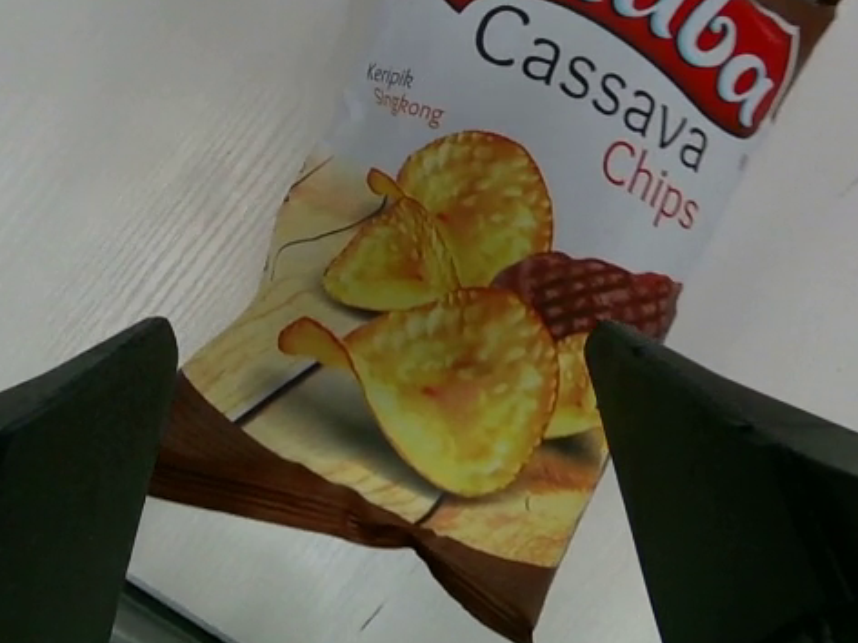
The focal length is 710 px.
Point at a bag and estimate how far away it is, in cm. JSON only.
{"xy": [588, 51], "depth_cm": 20.9}
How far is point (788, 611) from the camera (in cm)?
7.8
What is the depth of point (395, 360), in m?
0.205
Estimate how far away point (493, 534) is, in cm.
22.6
